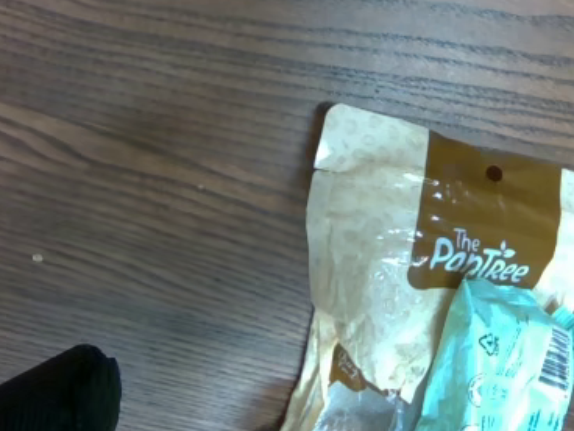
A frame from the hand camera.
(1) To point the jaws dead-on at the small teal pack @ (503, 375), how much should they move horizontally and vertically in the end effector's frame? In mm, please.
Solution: Shift 58 millimeters to the right and 79 millimeters down.
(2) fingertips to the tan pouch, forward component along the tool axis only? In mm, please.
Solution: 107 millimeters.
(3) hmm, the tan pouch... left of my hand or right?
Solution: My answer: right.
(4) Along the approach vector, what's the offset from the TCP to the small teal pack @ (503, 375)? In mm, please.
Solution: Something like 78 millimeters.
